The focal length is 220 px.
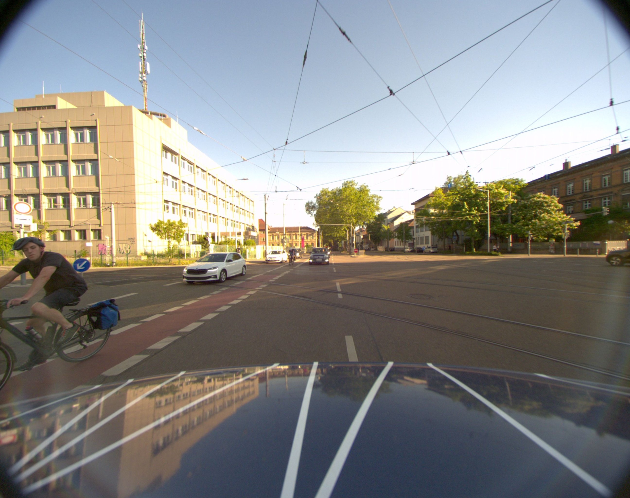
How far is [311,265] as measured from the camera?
66.0ft

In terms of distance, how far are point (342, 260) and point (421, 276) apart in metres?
13.0

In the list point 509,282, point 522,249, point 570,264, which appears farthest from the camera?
point 522,249

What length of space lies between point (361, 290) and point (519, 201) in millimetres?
45072

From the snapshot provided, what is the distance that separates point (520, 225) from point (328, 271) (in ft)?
123

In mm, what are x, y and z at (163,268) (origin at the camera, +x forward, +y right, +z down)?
(19855, -13683, 1542)

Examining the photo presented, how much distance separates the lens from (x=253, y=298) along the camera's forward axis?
24.7 feet

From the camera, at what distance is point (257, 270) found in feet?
55.4

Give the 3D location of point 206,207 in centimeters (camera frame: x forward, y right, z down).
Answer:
(4974, -2470, -999)

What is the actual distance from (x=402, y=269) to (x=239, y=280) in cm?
1017

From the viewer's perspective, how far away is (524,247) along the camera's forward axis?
34.9 m

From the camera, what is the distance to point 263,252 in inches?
1343

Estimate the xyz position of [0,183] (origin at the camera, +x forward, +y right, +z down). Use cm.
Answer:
(3227, -4605, -983)

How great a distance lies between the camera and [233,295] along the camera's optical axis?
26.7 feet

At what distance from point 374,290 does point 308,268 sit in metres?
9.89

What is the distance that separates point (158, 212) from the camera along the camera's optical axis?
35463 mm

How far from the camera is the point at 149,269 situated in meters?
19.4

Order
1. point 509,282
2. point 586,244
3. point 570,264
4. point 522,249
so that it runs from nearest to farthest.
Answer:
point 509,282, point 570,264, point 586,244, point 522,249

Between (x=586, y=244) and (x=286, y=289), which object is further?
(x=586, y=244)

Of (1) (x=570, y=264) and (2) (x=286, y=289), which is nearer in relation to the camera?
(2) (x=286, y=289)

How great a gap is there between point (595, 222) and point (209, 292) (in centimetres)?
5669

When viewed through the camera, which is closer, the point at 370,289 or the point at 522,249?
the point at 370,289

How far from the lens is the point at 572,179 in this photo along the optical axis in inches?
1677
